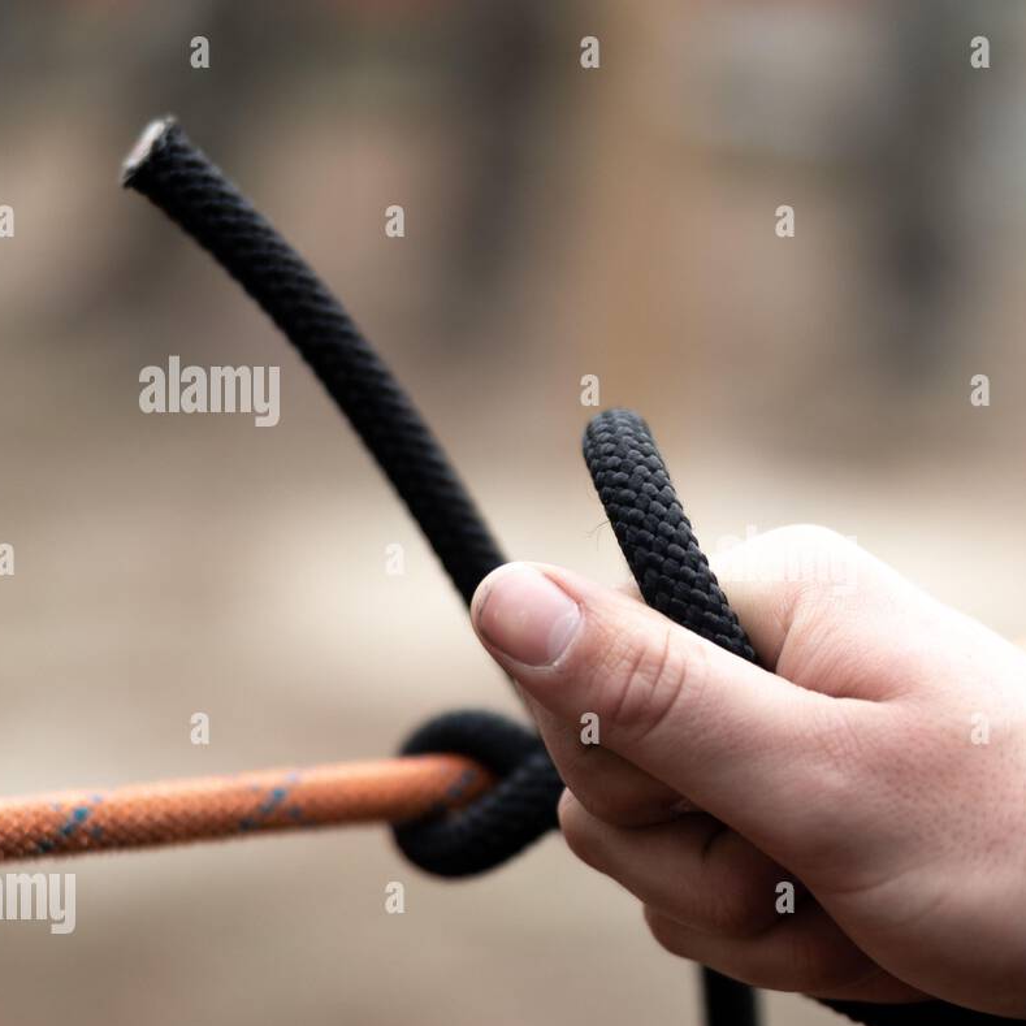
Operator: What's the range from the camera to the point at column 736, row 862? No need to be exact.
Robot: About 30cm
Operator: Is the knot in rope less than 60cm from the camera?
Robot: Yes
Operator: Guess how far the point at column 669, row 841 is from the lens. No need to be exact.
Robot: About 30cm
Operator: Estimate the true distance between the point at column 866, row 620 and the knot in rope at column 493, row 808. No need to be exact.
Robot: About 10cm
